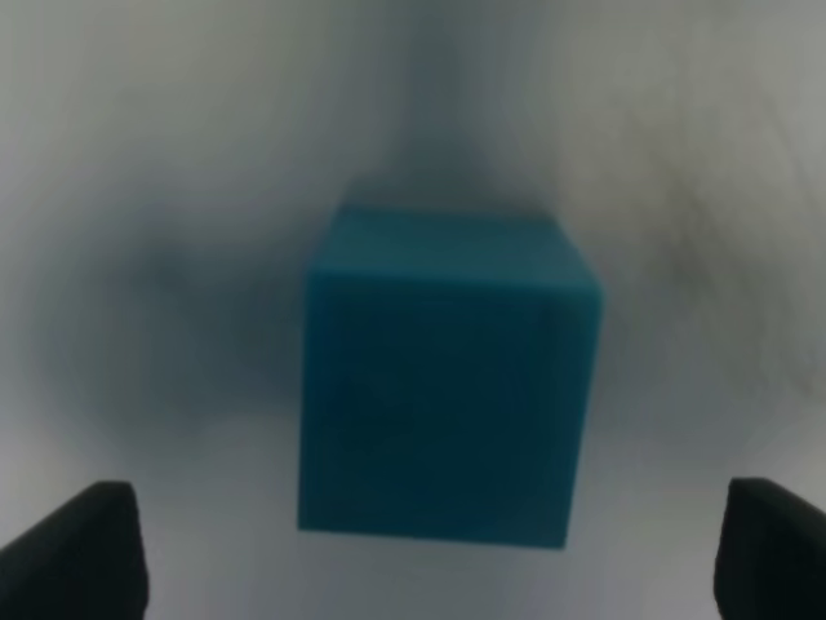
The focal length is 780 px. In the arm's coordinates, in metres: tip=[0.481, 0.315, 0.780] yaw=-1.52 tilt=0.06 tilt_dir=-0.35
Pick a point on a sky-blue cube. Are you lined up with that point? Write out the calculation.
Sky-blue cube: pixel (445, 373)
Going straight down, the gripper lands at: (441, 505)
Error right in the picture ≈ 0.000 m
Error up in the picture ≈ 0.025 m
Picture right, in the arm's axes = (cos(yaw), sin(yaw)) = (cos(-1.52), sin(-1.52)) = (0.051, -0.999)
Picture up, in the arm's axes = (-sin(yaw), cos(yaw)) = (0.999, 0.051)
Move = error right × picture right + error up × picture up = 0.000 × (0.051, -0.999) + 0.025 × (0.999, 0.051) = (0.025, 0.001) m
Goal = tip + move = (0.481, 0.315) + (0.025, 0.001) = (0.506, 0.316) m
Length of the move = √(0.025² + 0.001²) = 0.025 m
Lined up (within 0.02 m)? 0.025 ≥ 0.02, so no
